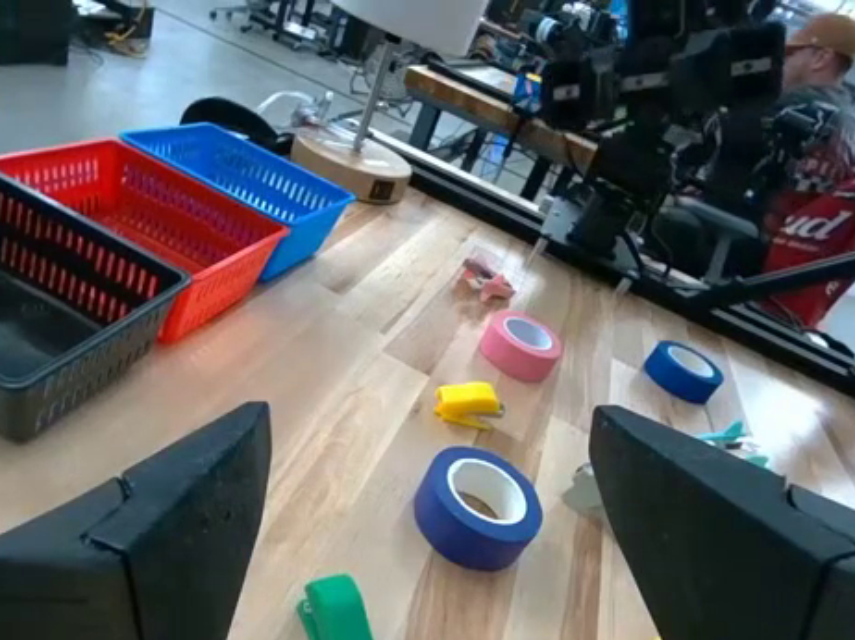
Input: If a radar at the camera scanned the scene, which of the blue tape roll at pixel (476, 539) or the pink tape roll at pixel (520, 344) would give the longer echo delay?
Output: The pink tape roll.
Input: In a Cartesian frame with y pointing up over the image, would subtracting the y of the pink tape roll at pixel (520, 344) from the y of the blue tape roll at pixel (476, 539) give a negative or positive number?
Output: Negative.
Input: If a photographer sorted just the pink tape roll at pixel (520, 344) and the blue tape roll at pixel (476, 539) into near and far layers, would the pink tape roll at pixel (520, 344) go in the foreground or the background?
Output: The background.
